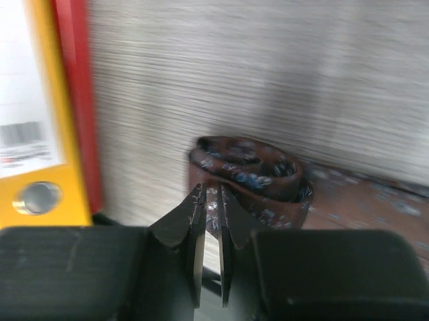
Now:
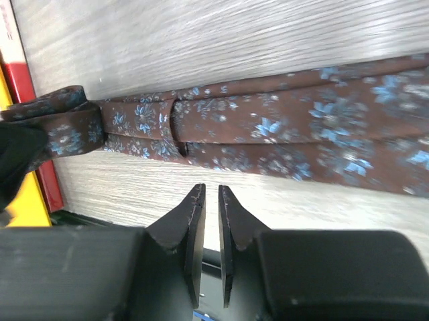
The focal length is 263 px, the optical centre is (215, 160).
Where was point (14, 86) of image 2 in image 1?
[64, 38]
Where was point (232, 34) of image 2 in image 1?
out of view
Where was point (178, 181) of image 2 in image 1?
hidden
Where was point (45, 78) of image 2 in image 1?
[121, 37]
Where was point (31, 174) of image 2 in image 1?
[76, 178]
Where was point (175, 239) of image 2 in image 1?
on the gripper
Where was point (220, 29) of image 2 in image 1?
out of view
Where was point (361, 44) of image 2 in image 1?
out of view
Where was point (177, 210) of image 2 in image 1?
on the gripper
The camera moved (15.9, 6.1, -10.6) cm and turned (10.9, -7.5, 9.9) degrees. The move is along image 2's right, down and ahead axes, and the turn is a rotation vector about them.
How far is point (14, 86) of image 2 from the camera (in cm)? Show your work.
Same point in image 1: (64, 38)
Lens distortion: small
Without the rotation = (64, 38) rotated by (-10.9, 7.5, -9.9) degrees = (101, 121)
Disparity in x = 101 - 14 = 87 px
Pixels from centre = 101 - 215 = -114 px
Depth = (focal length · move right - pixels from centre · move ahead) / disparity = (263 · 15.9 - (-114) · (-10.6)) / 87 = (4181.7 - 1208.4) / 87 = 2973.3 / 87 = 34.2 cm
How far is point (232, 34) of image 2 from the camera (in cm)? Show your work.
Same point in image 1: out of view, so can't triangulate
Depth ≈ 17.8 cm
